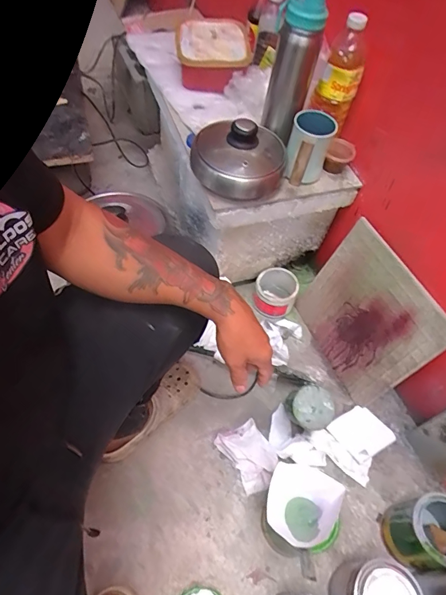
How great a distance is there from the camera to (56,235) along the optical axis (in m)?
0.396

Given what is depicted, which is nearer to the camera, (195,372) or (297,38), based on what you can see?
(297,38)

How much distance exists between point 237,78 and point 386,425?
0.794 meters

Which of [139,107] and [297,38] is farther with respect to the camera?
[139,107]

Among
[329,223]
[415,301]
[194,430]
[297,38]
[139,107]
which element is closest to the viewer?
[297,38]

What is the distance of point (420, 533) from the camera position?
618 millimetres

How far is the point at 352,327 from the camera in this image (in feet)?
2.773

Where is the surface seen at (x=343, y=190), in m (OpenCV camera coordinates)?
(0.239, -0.211, 0.766)

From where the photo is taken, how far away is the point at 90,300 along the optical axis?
1.488ft

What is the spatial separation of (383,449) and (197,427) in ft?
1.303

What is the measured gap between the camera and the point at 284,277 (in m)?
0.956

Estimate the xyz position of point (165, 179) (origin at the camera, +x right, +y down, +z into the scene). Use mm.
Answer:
(-171, -351, 1153)

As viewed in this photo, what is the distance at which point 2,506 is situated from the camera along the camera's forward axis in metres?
0.365

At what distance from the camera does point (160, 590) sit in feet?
2.116

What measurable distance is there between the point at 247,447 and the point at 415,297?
0.428m

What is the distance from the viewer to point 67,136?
0.860 meters

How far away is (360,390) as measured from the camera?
0.848 metres

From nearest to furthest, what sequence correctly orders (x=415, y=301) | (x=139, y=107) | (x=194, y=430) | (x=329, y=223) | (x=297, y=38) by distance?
(x=297, y=38) → (x=415, y=301) → (x=194, y=430) → (x=329, y=223) → (x=139, y=107)

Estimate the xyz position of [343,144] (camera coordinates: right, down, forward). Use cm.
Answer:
(23.9, -30.4, 76.7)

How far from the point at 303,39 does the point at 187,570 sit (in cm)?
89.5

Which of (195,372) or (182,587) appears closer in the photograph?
(182,587)

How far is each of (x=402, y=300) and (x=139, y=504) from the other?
0.623 m
